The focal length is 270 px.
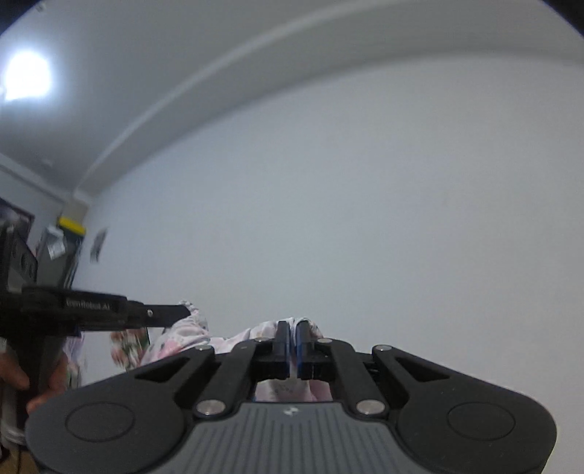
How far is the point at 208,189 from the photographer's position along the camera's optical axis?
1.205 m

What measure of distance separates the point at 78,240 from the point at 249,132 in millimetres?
2407

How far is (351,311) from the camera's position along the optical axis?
2.187ft

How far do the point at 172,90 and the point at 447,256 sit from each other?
1812mm

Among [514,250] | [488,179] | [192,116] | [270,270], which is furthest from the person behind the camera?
[192,116]

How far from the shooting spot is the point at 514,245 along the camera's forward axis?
0.474 meters

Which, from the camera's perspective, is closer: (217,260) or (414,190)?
(414,190)

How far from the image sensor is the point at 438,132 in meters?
0.687

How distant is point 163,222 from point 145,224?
0.726ft

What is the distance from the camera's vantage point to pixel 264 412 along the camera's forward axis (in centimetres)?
5.7

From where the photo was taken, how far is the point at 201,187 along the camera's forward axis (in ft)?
4.093

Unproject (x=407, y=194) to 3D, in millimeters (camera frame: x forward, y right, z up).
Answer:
(687, 327, 198)

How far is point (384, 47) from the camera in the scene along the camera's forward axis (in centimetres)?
89.9

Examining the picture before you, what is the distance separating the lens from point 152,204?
149.7cm

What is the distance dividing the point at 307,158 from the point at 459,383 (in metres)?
0.978

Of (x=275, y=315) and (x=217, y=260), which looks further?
(x=217, y=260)

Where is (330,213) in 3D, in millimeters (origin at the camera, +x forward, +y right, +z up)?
(804, 126, 157)

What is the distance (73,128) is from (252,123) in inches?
80.79

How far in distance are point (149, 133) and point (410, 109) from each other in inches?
72.07

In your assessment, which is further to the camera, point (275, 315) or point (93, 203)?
point (93, 203)

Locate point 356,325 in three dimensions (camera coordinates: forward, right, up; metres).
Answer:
(0.647, 0.165, -0.147)

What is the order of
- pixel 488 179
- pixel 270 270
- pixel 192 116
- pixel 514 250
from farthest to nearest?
pixel 192 116 → pixel 270 270 → pixel 488 179 → pixel 514 250

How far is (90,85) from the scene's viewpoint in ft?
4.349
